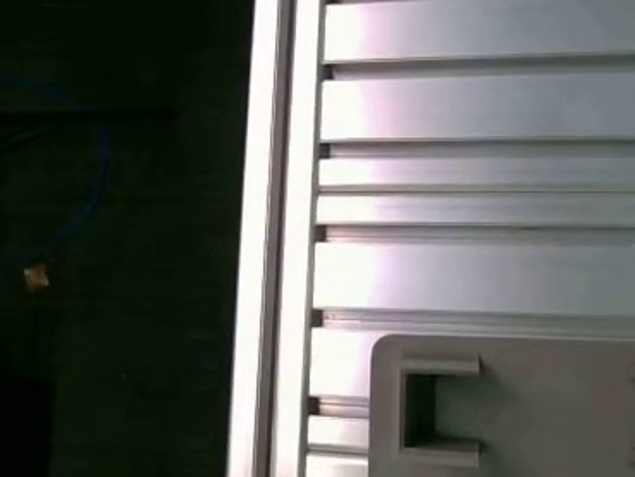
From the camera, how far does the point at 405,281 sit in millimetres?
300

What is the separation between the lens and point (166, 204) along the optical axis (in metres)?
1.212

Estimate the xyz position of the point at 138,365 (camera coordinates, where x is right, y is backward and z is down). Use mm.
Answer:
(-308, -1194, 219)

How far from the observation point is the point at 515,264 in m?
0.293

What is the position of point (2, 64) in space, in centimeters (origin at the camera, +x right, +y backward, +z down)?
(-59.6, -130.2, -33.0)

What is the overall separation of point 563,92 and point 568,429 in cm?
14.6

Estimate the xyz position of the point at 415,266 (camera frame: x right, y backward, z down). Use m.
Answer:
(0.043, -0.299, 0.012)

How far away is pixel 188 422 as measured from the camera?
117.5cm

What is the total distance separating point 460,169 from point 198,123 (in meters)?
0.979

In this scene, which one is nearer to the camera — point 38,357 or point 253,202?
point 253,202

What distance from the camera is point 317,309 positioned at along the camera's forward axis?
12.14 inches

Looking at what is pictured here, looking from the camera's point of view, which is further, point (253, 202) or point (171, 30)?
point (171, 30)

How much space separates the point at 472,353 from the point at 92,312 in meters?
1.034

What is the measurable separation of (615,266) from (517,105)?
0.082 m

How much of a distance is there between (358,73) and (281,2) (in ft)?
0.161

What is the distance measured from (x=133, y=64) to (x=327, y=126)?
1.044m

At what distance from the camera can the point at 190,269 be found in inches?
47.12

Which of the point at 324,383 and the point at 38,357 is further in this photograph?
the point at 38,357

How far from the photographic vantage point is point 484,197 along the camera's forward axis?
297mm

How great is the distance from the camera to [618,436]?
0.928 feet

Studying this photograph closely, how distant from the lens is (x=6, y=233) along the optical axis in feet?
4.107
